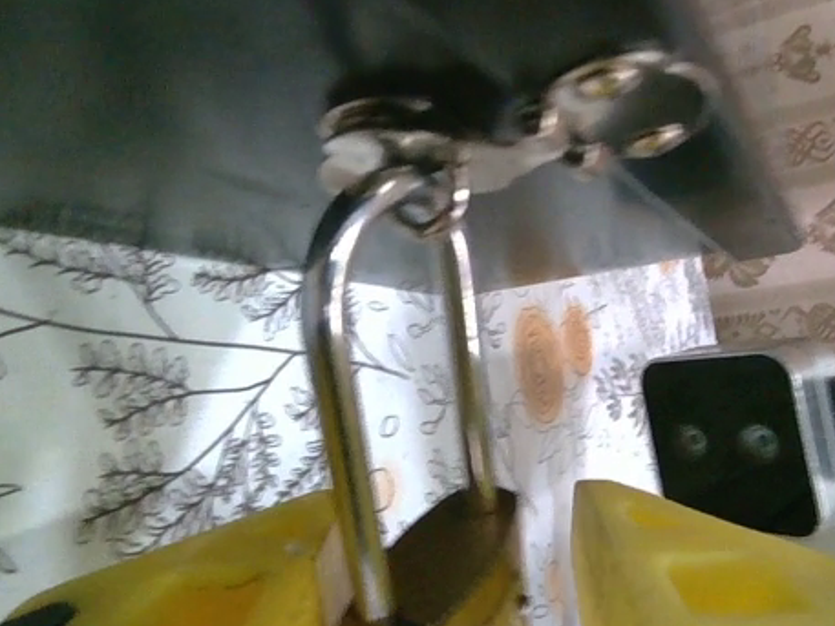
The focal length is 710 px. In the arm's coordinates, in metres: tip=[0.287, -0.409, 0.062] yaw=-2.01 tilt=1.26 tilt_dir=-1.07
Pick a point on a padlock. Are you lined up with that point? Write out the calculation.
Padlock: at (428, 597)
Where the gripper would land if it went straight down: (465, 520)
Offset right in the picture ~ -0.015 m
Offset up in the picture ~ -0.009 m
Picture right, in the arm's axes = (cos(yaw), sin(yaw)) = (cos(-2.01), sin(-2.01)) = (-0.425, -0.905)
Picture up, in the arm's axes = (-sin(yaw), cos(yaw)) = (0.905, -0.425)
Move = offset right * picture right + offset up * picture up = -0.015 * (-0.425, -0.905) + (-0.009) * (0.905, -0.425) = (-0.002, 0.017) m
New position = tip + move = (0.287, -0.409) + (-0.002, 0.017) = (0.285, -0.392) m
Length of the move = sqrt((-0.002)**2 + 0.017**2) = 0.017 m
Lined up (within 0.02 m)? 0.017 < 0.02, so yes
